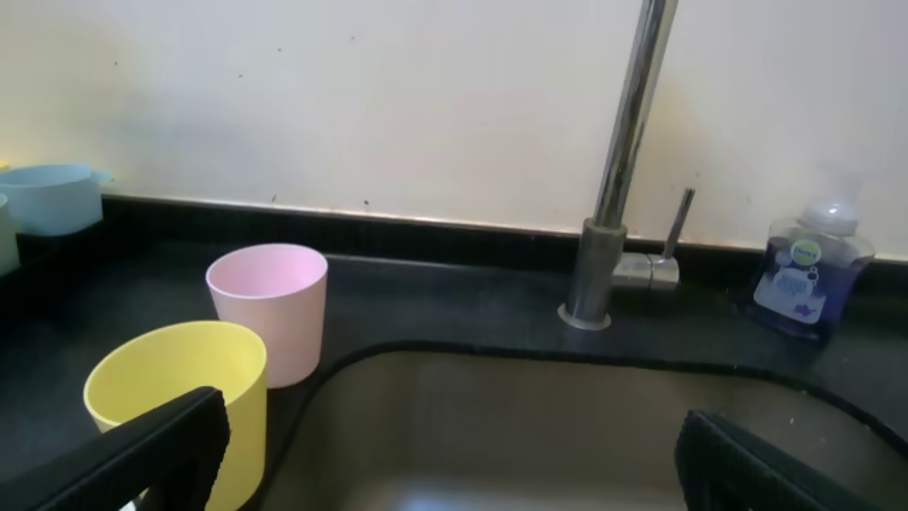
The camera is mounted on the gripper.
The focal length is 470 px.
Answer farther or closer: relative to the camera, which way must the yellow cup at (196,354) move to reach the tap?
farther

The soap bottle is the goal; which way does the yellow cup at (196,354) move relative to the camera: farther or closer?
farther

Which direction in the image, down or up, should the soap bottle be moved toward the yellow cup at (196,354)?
down

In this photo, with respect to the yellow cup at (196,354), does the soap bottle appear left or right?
right

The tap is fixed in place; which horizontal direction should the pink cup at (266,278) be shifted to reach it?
right

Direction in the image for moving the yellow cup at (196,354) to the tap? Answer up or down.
up

